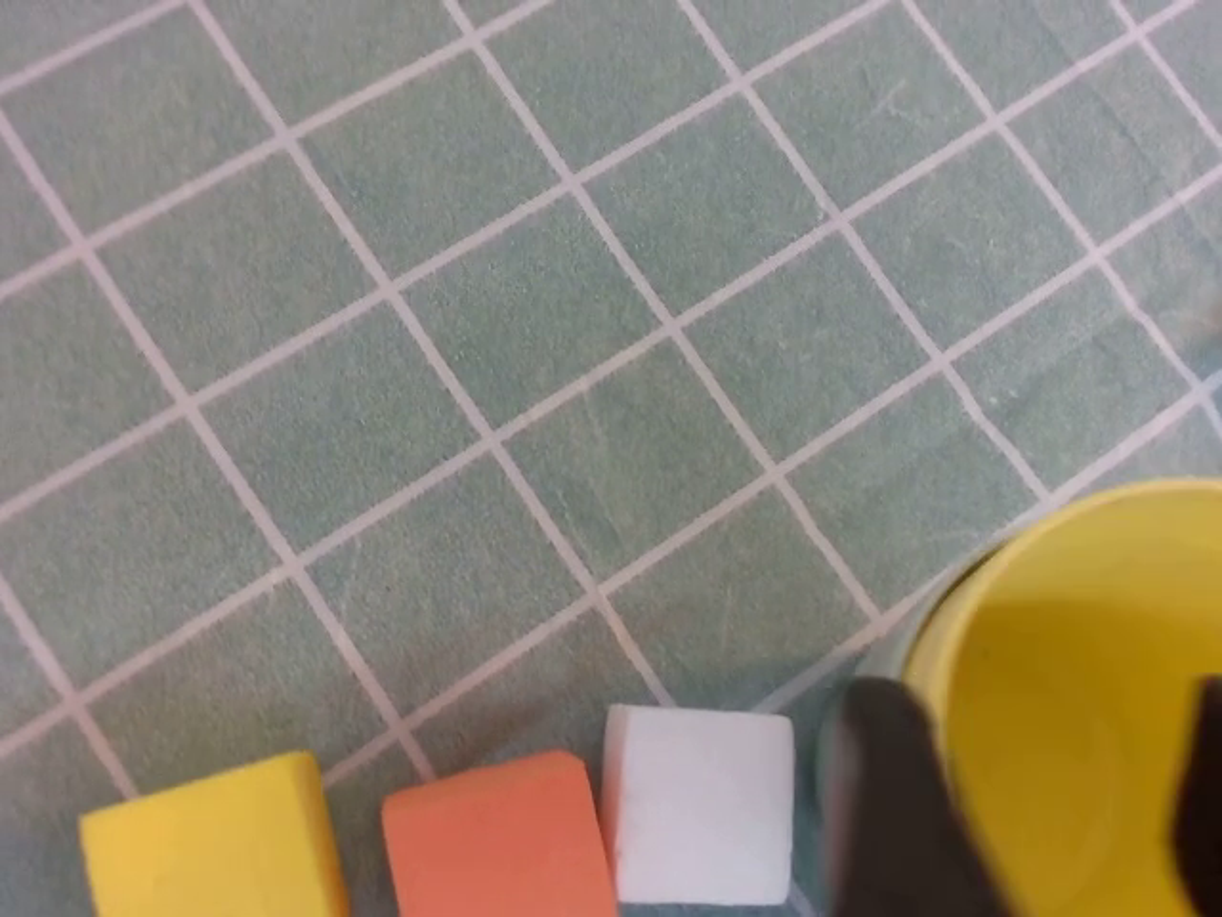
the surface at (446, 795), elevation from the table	37 mm
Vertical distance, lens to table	252 mm
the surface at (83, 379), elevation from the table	0 mm
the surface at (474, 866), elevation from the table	39 mm
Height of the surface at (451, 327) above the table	0 mm
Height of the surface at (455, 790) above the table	37 mm
